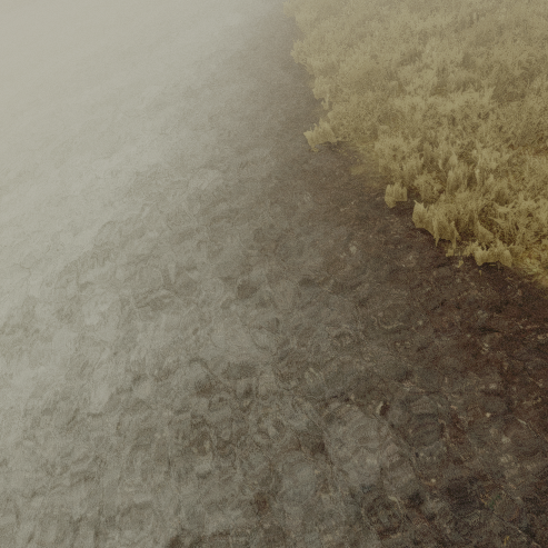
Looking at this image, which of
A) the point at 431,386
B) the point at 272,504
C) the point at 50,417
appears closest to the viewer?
the point at 272,504

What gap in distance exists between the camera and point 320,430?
337 centimetres

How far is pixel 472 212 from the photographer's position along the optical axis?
4.03 m

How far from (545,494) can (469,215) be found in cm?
269

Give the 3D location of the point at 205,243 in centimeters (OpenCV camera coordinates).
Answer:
(-105, -45, 540)

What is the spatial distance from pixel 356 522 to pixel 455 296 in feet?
7.75

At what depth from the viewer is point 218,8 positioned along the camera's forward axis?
1273cm

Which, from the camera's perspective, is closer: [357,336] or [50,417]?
[357,336]

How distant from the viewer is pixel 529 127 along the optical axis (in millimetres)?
4566

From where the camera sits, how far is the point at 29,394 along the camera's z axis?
15.1ft

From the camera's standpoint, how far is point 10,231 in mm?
7389

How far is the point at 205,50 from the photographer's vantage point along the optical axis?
34.4 ft

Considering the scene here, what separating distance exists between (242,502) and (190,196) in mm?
4785

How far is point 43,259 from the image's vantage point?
6415 mm

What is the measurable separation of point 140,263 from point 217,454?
3.22 m

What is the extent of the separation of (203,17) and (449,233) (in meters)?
12.8

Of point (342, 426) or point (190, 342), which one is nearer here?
point (342, 426)

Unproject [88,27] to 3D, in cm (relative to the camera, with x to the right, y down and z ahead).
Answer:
(-916, -1215, 1757)

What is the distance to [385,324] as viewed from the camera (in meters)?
3.82

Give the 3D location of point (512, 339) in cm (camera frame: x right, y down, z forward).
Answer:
(224, 62, 338)

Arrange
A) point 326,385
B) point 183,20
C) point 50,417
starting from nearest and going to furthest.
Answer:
1. point 326,385
2. point 50,417
3. point 183,20

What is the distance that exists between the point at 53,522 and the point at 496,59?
309 inches

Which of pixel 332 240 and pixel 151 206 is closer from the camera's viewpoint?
pixel 332 240
